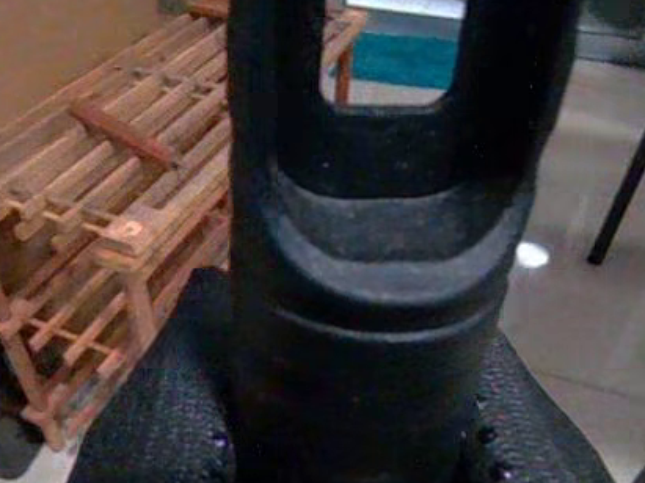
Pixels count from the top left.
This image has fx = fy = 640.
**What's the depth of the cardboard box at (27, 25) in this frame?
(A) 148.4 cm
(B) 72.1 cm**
(B)

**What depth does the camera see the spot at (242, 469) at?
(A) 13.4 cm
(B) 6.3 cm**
(B)

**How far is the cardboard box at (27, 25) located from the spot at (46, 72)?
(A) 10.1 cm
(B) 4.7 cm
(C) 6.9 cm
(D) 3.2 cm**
(C)

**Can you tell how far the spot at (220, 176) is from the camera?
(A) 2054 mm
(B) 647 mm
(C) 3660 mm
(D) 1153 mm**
(B)

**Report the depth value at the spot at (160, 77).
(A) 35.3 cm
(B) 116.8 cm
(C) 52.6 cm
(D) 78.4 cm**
(D)

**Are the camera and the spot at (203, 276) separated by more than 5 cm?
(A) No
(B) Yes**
(B)

